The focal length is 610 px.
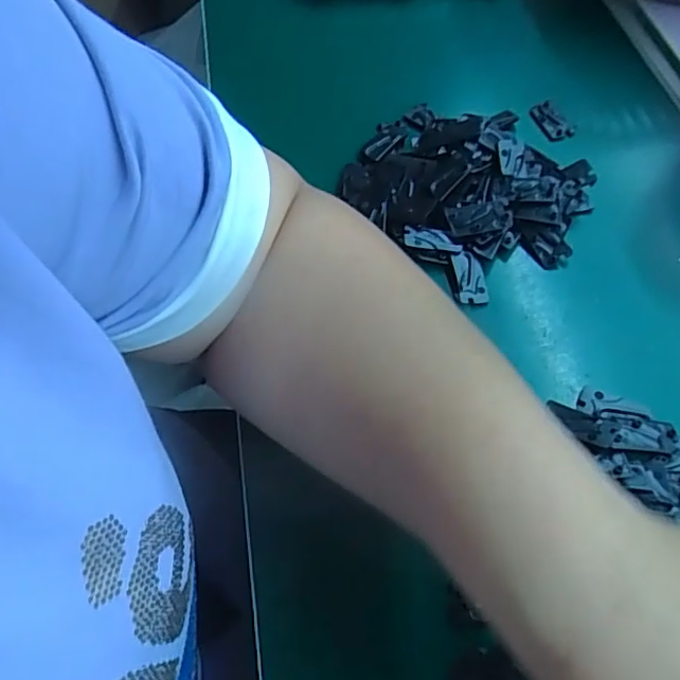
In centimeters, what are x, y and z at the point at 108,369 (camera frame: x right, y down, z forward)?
(-7.0, 0.9, 18.3)

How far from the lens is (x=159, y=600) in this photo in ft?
0.623

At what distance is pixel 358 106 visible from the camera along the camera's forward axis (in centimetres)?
57.3

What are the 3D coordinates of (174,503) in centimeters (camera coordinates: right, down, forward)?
(-5.7, 5.6, 20.8)

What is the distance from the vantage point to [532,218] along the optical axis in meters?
0.336

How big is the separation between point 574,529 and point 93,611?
0.434 feet

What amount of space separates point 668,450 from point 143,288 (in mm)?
233

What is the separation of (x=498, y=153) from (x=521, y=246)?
0.183 ft

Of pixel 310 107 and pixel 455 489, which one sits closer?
pixel 455 489

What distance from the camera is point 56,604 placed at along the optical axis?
0.519 feet

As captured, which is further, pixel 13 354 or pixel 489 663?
pixel 489 663

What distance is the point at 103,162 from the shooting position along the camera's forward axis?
0.169 m

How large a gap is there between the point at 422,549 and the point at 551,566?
0.358 ft

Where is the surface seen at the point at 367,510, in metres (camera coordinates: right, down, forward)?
(0.012, 0.074, 0.264)

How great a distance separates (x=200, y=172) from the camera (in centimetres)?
20.1

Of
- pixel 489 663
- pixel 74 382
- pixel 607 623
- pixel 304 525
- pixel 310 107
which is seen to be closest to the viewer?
pixel 607 623

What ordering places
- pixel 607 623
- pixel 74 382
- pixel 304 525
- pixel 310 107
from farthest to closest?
pixel 310 107 → pixel 304 525 → pixel 74 382 → pixel 607 623

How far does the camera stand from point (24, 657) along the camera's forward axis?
14.9 centimetres

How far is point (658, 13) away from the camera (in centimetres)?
42.5

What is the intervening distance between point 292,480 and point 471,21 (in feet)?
1.335

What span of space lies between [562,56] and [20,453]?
0.507m

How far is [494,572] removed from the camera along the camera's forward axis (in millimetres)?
162

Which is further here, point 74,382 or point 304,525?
point 304,525
